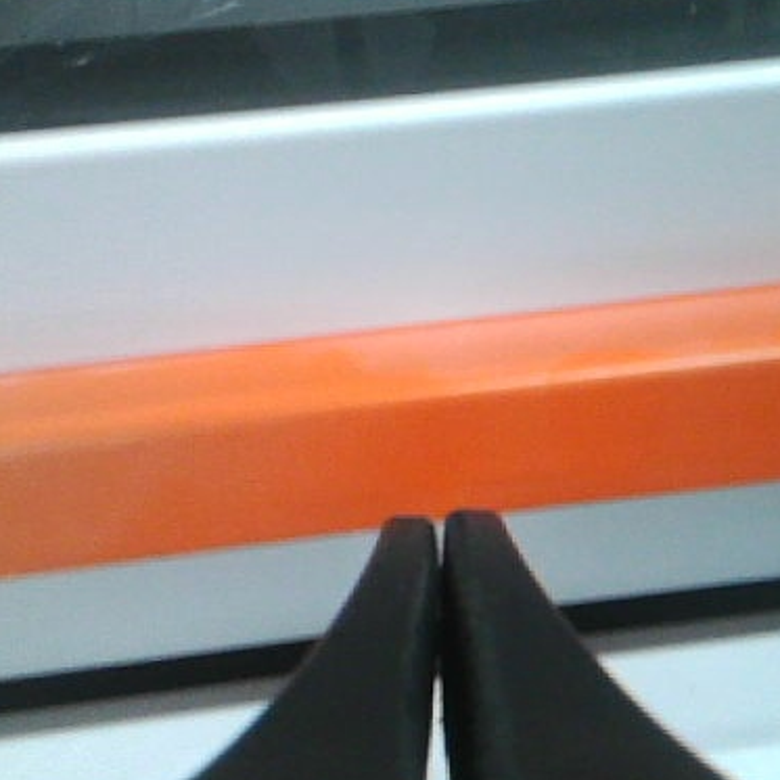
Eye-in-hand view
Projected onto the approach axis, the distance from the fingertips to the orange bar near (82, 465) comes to 2.8 cm.
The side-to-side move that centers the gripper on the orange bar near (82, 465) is 5.0 cm to the left.
